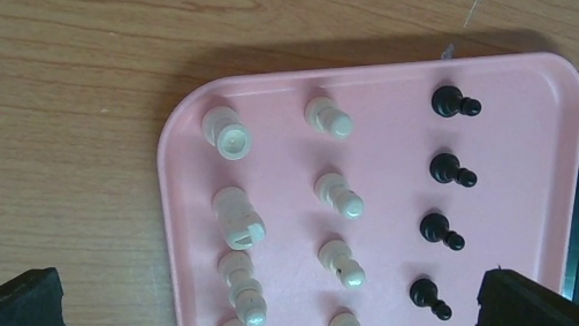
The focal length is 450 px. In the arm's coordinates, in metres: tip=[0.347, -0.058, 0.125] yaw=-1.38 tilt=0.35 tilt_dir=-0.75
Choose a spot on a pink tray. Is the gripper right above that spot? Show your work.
Pink tray: at (520, 146)
Spot straight below the gripper: (199, 159)
Gap right in the image ≈ 0.174 m
Gap up in the image ≈ -0.007 m (measured parallel to the ground, though from here the point appears above the landing spot)
Image right, in the arm's axes = (cos(yaw), sin(yaw)) = (cos(-1.38), sin(-1.38)) = (0.190, -0.982)
Image up, in the arm's axes = (-sin(yaw), cos(yaw)) = (0.982, 0.190)
Move = gap right × image right + gap up × image up = 0.174 × (0.190, -0.982) + (-0.007) × (0.982, 0.190) = (0.026, -0.172) m
Goal = tip + move = (0.347, -0.058) + (0.026, -0.172) = (0.373, -0.230) m
Distance to move = √(0.026² + (-0.172)²) = 0.174 m
Lined up (within 0.02 m)? 0.174 ≥ 0.02, so no
